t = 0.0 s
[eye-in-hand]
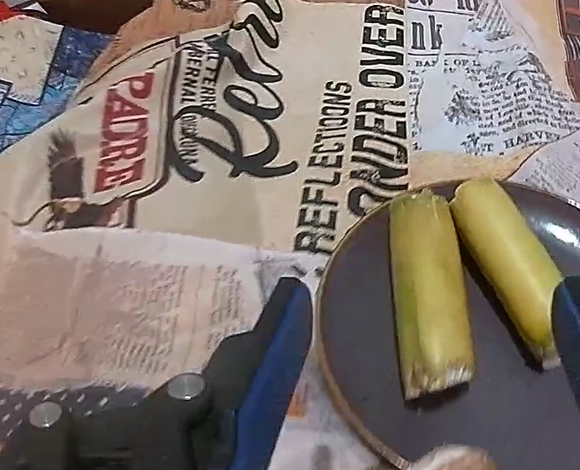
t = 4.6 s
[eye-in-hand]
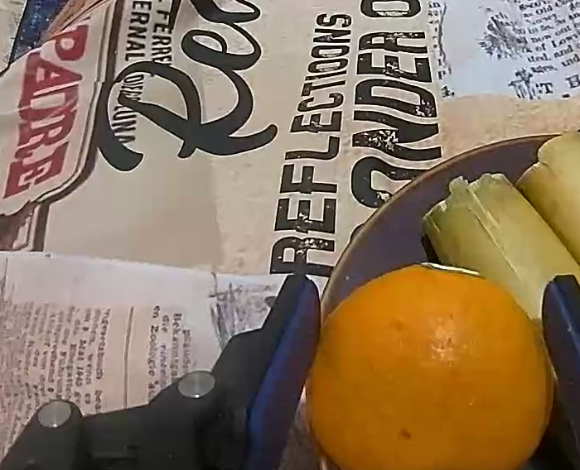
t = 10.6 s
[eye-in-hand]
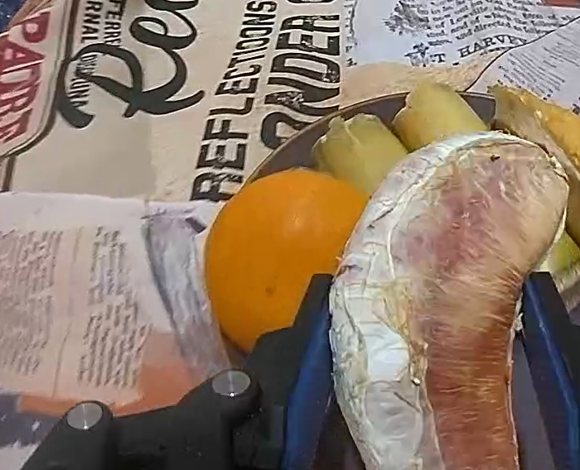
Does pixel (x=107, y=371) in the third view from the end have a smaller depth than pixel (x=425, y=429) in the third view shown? no
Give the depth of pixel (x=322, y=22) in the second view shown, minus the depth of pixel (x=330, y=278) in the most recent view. 19.5 cm
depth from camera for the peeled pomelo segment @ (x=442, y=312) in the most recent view 10.3 cm
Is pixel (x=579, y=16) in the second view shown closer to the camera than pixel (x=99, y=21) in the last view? yes
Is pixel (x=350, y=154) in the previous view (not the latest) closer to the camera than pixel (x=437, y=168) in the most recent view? no
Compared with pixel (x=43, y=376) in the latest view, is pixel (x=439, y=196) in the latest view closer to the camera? yes
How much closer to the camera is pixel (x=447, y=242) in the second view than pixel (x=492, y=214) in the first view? 10.6 cm
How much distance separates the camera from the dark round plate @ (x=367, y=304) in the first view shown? 26.3 cm
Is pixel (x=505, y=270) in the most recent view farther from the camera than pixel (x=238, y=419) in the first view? yes
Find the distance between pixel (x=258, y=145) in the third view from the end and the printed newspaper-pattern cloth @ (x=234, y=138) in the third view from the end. 1.8 cm
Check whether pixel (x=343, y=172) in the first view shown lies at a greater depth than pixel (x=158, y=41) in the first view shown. no
